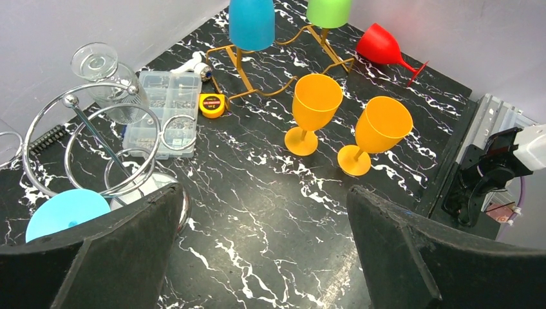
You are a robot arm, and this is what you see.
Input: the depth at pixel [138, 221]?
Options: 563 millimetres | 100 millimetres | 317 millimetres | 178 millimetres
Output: 100 millimetres
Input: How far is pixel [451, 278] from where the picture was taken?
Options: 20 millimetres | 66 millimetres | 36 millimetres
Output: 66 millimetres
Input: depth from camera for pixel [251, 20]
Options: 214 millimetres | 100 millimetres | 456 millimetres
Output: 456 millimetres
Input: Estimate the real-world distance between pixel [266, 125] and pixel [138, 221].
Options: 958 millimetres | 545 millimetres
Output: 545 millimetres
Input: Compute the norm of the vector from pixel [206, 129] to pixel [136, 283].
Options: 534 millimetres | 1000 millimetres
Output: 534 millimetres
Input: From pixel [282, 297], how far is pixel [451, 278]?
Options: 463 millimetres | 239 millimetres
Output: 463 millimetres
